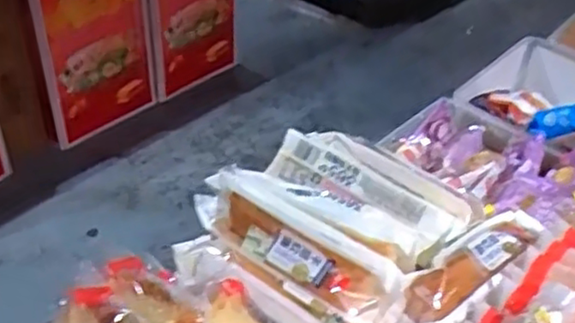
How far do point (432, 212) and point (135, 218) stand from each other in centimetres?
124.0

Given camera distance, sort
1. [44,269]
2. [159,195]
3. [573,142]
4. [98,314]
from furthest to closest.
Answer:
[159,195] > [44,269] > [573,142] > [98,314]

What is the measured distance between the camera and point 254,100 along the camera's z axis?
7.230 feet

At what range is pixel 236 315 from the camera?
0.643 metres

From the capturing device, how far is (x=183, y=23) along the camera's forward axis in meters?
2.079

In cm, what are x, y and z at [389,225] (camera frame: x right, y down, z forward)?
(10.7, 6.7, 72.0)

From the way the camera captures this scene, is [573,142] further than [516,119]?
No

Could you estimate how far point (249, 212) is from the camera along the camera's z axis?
0.723 m

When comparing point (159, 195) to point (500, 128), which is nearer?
point (500, 128)

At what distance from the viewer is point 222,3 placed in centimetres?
215.7

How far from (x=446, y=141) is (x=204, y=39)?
4.290 feet

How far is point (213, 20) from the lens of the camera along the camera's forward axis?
2.157 m

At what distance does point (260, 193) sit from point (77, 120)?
131.5cm

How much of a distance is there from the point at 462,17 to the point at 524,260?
7.154 feet

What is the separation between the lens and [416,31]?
2.585 m

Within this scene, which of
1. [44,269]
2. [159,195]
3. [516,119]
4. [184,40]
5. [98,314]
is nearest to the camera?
[98,314]

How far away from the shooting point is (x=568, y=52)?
1.218 m

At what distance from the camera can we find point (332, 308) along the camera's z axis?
2.174 feet

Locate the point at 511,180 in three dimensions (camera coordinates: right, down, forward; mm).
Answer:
(296, 25, 914)

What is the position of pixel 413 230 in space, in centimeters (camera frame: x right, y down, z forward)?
(13.4, 7.4, 73.2)

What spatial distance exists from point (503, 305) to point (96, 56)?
1.460 m

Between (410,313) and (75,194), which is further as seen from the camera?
(75,194)

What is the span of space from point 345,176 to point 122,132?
1360mm
